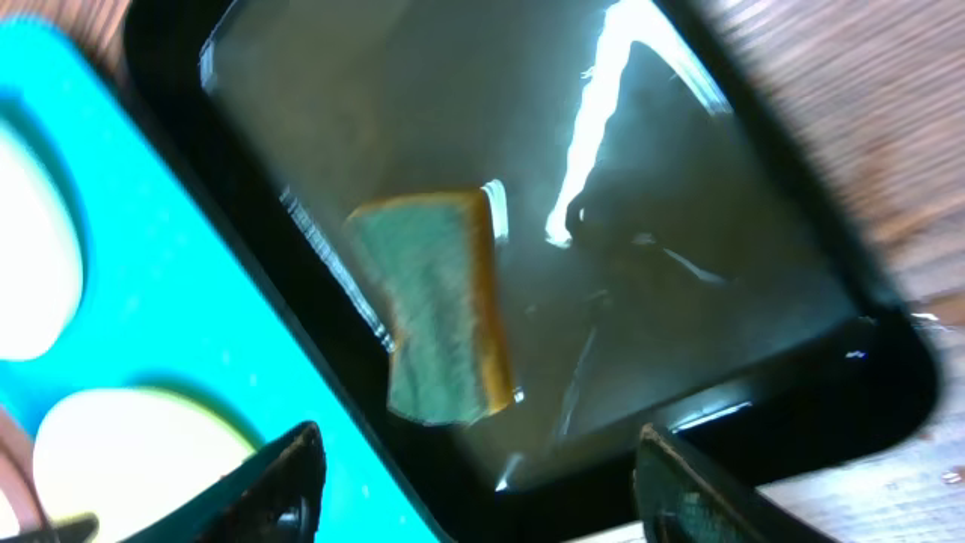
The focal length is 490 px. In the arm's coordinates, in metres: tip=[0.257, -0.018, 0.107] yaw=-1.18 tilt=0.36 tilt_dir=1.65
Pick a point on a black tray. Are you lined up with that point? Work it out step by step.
Black tray: pixel (842, 392)
Where the gripper would land: (575, 273)
Gap right in the image ≈ 0.093 m
Gap up in the image ≈ -0.028 m
Image right, in the arm's axes = (cos(yaw), sin(yaw)) = (cos(-1.18), sin(-1.18)) = (0.381, -0.925)
Image up, in the arm's axes = (-sin(yaw), cos(yaw)) = (0.925, 0.381)
Move = gap right · image right + gap up · image up = 0.093 · (0.381, -0.925) + (-0.028) · (0.925, 0.381) = (0.010, -0.097) m
New position = tip + move = (0.257, -0.018) + (0.010, -0.097) = (0.267, -0.115) m
Distance to move = √(0.010² + (-0.097)²) = 0.098 m
Lined up (within 0.02 m)? 0.098 ≥ 0.02, so no
